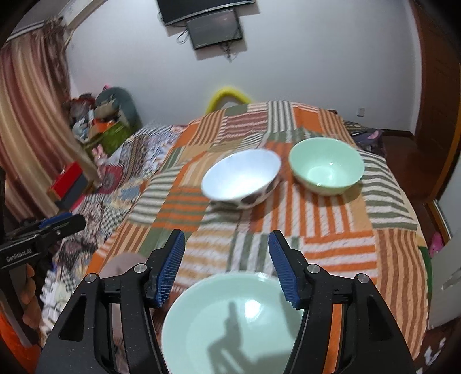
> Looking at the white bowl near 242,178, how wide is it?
13.5 cm
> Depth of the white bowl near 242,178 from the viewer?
35.5 cm
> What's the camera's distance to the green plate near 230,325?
18.3 cm
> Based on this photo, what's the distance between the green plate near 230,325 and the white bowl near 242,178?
26.5 cm
